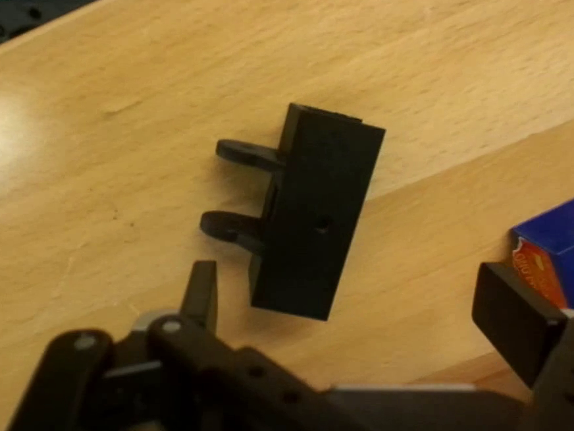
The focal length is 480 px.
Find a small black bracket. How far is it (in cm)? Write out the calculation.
Pixel: (320, 165)
Edge pixels: (250, 301), (310, 107)
Size in the image = √((310 - 250)² + (301 - 107)²) = 203 px
True size ≈ 7.6 cm
Distance from the camera = focal length · true size / size in the image = 480 · 7.6 / 203 = 18.0 cm
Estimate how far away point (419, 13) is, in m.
0.188
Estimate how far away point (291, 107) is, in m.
0.188
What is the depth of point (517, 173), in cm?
20.9
